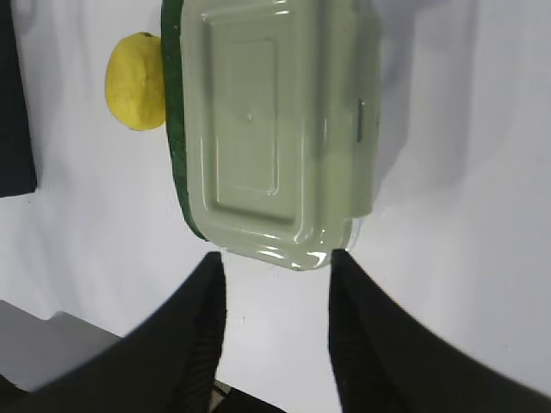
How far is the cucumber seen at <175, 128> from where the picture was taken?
10.7in
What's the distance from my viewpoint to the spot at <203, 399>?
3.6in
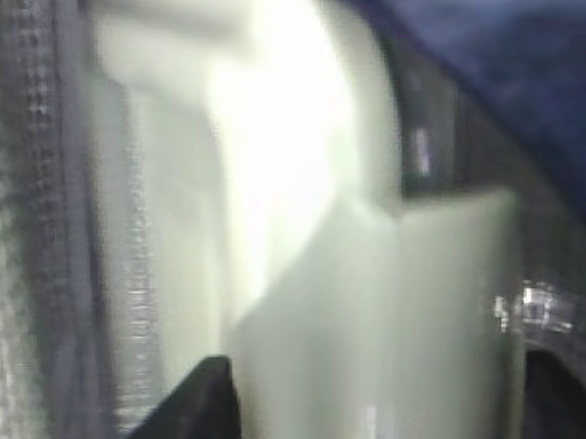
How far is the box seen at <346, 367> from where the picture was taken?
3.8in
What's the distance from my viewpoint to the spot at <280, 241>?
3.9in
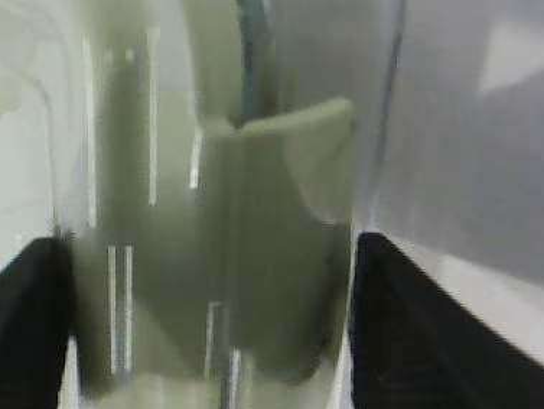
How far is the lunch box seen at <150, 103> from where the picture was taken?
3.6in
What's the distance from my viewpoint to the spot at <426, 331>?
3.5in
